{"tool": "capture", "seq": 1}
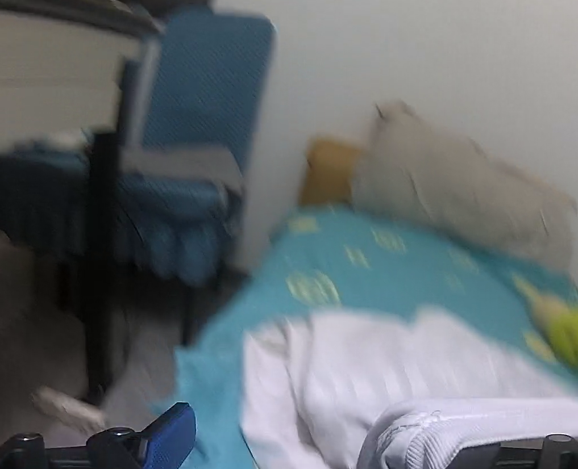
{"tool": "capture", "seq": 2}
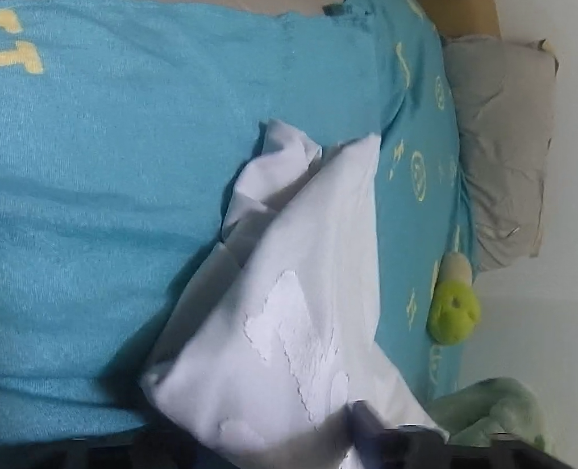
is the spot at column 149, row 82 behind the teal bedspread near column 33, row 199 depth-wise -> Yep.
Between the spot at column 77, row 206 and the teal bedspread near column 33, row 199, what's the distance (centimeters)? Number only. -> 1.6
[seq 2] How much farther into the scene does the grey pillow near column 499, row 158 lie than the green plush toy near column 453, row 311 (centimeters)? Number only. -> 29.2
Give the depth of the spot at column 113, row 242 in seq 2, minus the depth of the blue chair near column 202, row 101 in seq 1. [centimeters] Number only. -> -113.2
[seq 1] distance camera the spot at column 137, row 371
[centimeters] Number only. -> 92.7
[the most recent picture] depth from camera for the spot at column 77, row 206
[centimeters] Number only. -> 12.0
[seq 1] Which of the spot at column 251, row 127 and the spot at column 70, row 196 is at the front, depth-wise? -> spot at column 70, row 196
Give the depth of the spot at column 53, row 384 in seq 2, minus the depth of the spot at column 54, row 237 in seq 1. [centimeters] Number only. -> -90.5
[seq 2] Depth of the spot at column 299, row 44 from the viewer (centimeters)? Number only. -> 26.7
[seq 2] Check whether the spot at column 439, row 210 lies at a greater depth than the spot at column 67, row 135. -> Yep.
